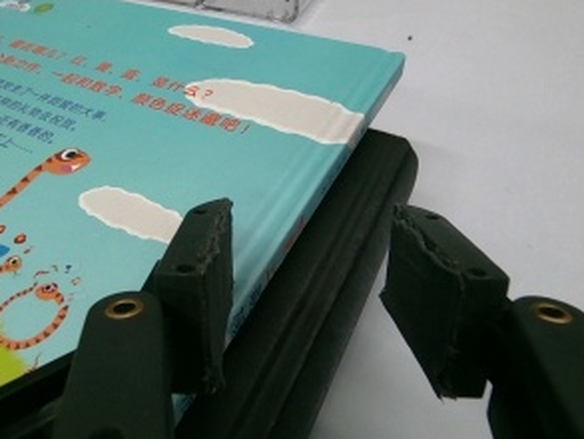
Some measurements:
[INFO] the spot at (226, 374)-to-dark slab at (363, 202) depth gap (centimeters): 4
[INFO] the spot at (345, 372) vs the spot at (2, 240) depth delta (centimeters): 4
[INFO] point-to-point distance the dark slab at (363, 202)–the spot at (333, 204) (centimeters): 1
